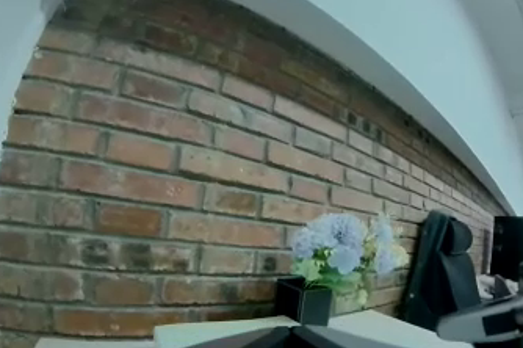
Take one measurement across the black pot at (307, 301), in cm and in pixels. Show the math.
Real size ≈ 12.1 cm
Opposite edges: (274, 291), (330, 312)
Size in pixels = √((330 − 274)² + (312 − 291)²) = 60 px
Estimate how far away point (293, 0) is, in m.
0.369
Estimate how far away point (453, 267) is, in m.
0.693
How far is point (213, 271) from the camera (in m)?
0.415
